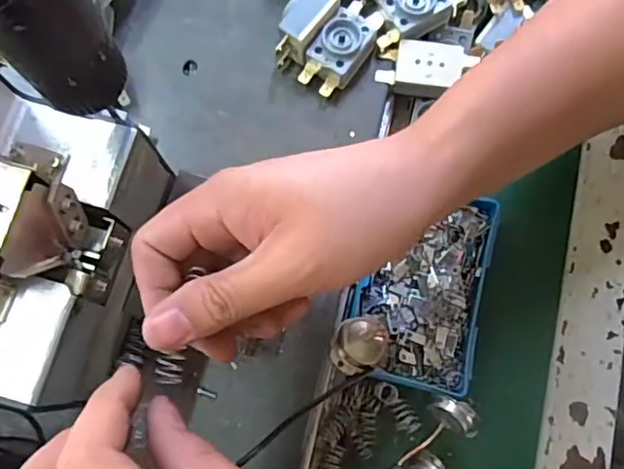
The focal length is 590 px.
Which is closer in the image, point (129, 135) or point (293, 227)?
point (293, 227)

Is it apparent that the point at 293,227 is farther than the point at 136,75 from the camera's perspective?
No

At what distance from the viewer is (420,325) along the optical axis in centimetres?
33.9

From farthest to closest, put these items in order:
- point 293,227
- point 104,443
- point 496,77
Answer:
point 496,77
point 293,227
point 104,443

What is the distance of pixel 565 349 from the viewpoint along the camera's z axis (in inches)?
13.52

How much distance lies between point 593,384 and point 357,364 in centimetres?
14.8

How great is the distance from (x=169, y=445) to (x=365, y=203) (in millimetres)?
109

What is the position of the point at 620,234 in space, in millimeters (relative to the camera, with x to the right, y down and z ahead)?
(189, 0, 360)

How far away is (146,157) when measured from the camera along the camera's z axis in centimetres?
27.9

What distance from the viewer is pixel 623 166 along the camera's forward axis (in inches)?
14.51

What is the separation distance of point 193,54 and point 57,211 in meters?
0.16

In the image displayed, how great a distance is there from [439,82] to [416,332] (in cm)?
14.5

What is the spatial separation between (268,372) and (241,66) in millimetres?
180

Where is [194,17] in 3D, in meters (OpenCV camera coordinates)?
(-0.072, -0.134, 0.364)

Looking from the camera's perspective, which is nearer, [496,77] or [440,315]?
[496,77]

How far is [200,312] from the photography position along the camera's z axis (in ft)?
0.69

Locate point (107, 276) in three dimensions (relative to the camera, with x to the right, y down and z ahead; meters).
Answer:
(-0.093, 0.019, 0.268)

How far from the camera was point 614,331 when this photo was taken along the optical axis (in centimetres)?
34.6

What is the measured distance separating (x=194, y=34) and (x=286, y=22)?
64mm

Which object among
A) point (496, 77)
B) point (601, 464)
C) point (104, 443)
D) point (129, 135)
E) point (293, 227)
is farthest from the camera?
point (601, 464)

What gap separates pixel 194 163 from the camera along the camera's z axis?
342 mm

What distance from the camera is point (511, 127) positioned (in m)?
0.23

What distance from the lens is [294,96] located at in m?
0.35
